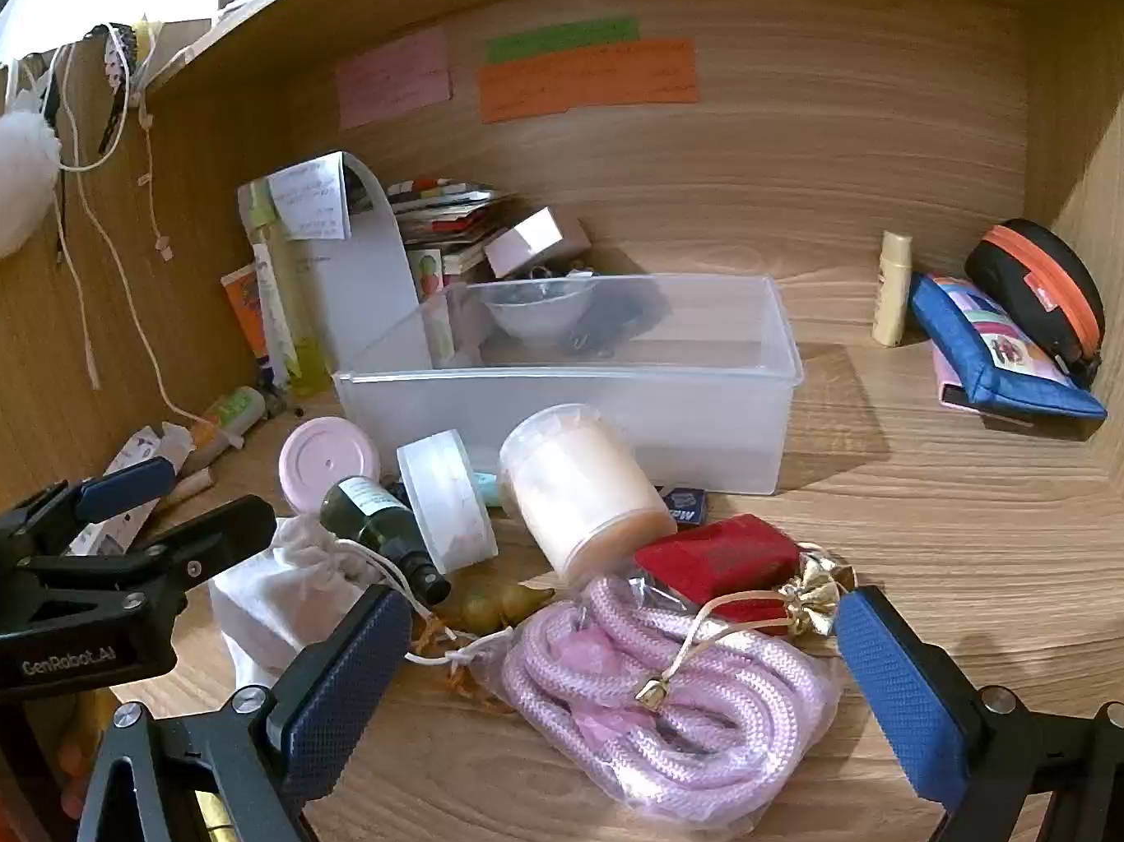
If objects were handed over in order from the top of the image to the bottom, which of the blue pouch at (x=1000, y=355) or the white jar at (x=448, y=502) would be handed over last? the white jar
If the pink round jar at (x=328, y=462) swapped spots with whatever lies at the centre of the frame, would the pink round jar at (x=328, y=462) head right or left? right
With focus locked on the small yellow bottle at (x=893, y=291), does the white jar at (x=448, y=502) sit behind the focus or in front of the focus? in front of the focus
If this photo were flipped vertically, top to bottom, would the small yellow bottle at (x=893, y=291) be on the left or right side of the pink round jar at (x=328, y=462)? right
Which side edge of the image, right or left, would the blue pouch at (x=1000, y=355) reach first if pushed sideways along the shortest route out? right
